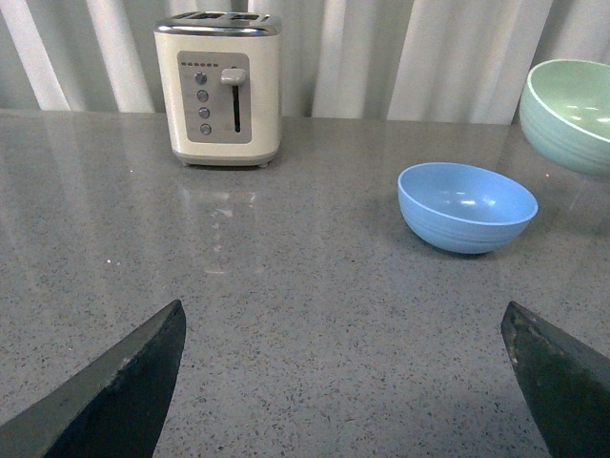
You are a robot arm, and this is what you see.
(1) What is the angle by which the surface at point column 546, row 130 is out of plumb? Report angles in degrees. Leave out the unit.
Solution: 18
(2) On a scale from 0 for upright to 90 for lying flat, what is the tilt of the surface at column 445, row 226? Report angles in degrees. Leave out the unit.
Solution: 17
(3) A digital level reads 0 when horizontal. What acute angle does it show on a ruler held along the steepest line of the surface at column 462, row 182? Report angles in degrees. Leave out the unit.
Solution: 73
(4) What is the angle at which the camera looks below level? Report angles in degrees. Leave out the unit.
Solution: 32
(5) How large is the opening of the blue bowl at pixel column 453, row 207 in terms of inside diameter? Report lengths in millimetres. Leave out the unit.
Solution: 125
